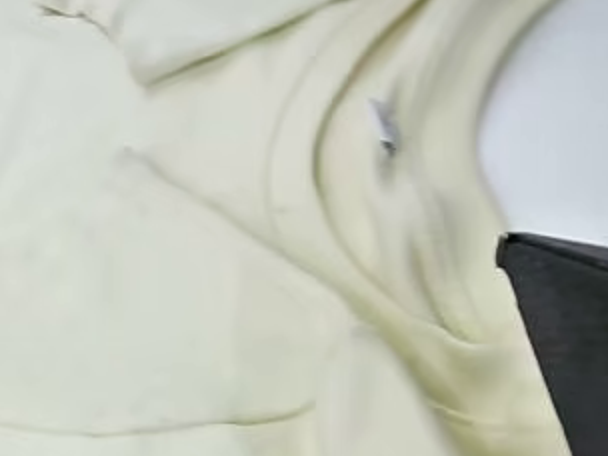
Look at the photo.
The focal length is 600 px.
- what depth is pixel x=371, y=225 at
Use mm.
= 191
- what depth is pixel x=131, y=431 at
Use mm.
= 177
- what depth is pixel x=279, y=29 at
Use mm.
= 256
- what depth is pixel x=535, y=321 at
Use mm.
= 92
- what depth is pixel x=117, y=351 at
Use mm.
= 194
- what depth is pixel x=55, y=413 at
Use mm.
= 188
